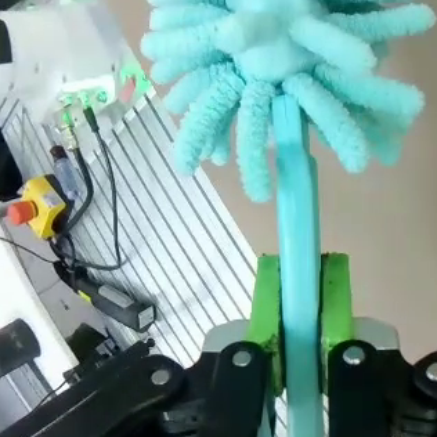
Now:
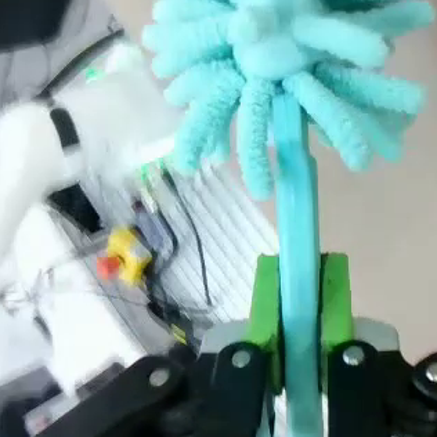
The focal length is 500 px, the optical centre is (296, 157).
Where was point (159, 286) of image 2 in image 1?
[68, 239]
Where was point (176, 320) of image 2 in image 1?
[82, 277]
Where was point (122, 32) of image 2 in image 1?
out of view
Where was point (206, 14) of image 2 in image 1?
moved
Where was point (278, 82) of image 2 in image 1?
moved
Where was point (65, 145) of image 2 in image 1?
out of view
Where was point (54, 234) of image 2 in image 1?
out of view
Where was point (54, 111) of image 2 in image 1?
out of view
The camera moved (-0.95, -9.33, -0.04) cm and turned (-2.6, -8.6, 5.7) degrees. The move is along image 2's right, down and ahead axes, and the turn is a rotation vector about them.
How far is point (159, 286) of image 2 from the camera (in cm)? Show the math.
Same point in image 1: (68, 239)
Lens distortion: too large to triangulate
Estimated depth ~ 86.0 cm
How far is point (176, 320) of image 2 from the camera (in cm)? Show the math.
Same point in image 1: (82, 277)
Lens distortion: too large to triangulate
Estimated depth ~ 84.9 cm
